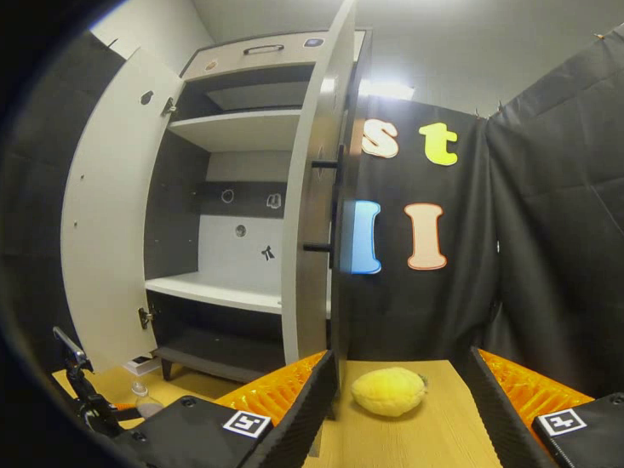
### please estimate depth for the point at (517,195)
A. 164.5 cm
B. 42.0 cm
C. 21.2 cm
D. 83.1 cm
D

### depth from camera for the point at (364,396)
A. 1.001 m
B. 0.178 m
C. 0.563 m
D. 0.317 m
C

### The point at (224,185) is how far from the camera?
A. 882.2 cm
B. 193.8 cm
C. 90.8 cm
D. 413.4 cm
C

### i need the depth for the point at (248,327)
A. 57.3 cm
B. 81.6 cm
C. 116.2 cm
B

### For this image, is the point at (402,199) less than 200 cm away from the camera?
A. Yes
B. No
A

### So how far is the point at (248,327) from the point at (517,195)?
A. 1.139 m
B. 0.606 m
A

